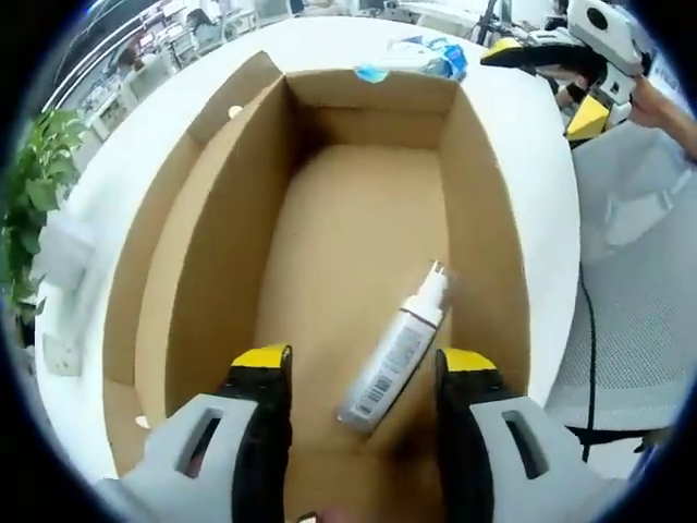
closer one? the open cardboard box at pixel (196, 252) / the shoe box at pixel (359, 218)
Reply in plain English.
Pretty sure it's the open cardboard box.

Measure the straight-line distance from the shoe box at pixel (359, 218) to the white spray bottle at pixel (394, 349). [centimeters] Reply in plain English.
Approximately 10.6 cm.

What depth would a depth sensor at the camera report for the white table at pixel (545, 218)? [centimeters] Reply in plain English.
About 19.8 cm.

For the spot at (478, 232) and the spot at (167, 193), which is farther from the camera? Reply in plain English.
The spot at (167, 193) is farther.

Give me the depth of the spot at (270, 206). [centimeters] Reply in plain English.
It's roughly 17.4 cm from the lens.

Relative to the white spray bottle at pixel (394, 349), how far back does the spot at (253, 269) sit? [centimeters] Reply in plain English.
The spot at (253, 269) is farther by 2.3 cm.

